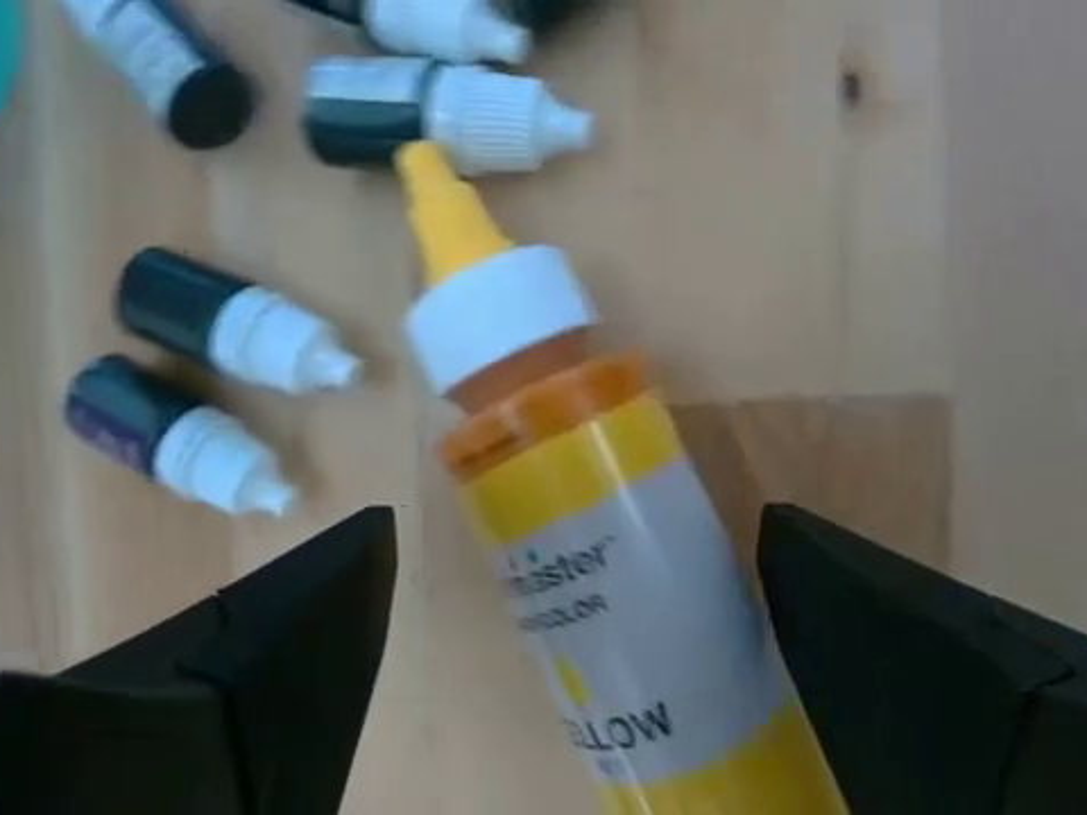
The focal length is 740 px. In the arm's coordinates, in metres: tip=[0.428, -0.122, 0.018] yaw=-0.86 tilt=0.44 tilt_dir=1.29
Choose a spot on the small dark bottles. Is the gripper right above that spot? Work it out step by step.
Small dark bottles: at (216, 318)
Where the gripper would land: (582, 541)
Gap right in the image: about -0.066 m
Gap up in the image: about 0.037 m
Image right, in the arm's axes = (cos(yaw), sin(yaw)) = (cos(-0.86), sin(-0.86)) = (0.652, -0.758)
Image up, in the arm's axes = (-sin(yaw), cos(yaw)) = (0.758, 0.652)
Move = gap right * image right + gap up * image up = -0.066 * (0.652, -0.758) + 0.037 * (0.758, 0.652) = (-0.015, 0.074) m
Target = tip + move = (0.428, -0.122) + (-0.015, 0.074) = (0.413, -0.048) m
Distance to move = sqrt((-0.015)^2 + 0.074^2) = 0.076 m
Lined up (within 0.02 m)? 0.076 >= 0.02, so no
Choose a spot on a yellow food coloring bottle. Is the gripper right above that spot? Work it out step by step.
Yellow food coloring bottle: at (612, 601)
Where the gripper would land: (582, 541)
Gap right in the image: about 0.007 m
Gap up in the image: about -0.006 m
Image right, in the arm's axes = (cos(yaw), sin(yaw)) = (cos(-0.86), sin(-0.86)) = (0.652, -0.758)
Image up, in the arm's axes = (-sin(yaw), cos(yaw)) = (0.758, 0.652)
Move = gap right * image right + gap up * image up = 0.007 * (0.652, -0.758) + (-0.006) * (0.758, 0.652) = (0.000, -0.009) m
Target = tip + move = (0.428, -0.122) + (0.000, -0.009) = (0.428, -0.131) m
Distance to move = sqrt(0.000^2 + (-0.009)^2) = 0.009 m
Lined up (within 0.02 m)? 0.009 < 0.02, so yes
